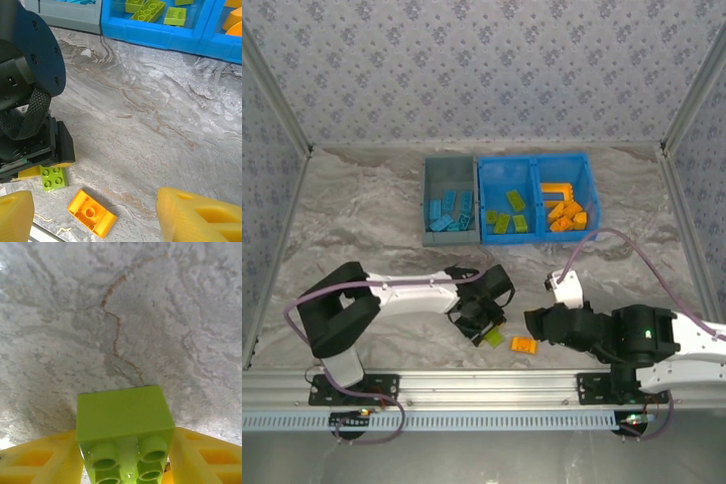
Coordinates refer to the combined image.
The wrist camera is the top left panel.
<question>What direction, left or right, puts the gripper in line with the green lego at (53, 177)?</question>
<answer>For the green lego at (53, 177), it's left.</answer>
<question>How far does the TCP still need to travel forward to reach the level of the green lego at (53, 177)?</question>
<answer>152 millimeters.</answer>
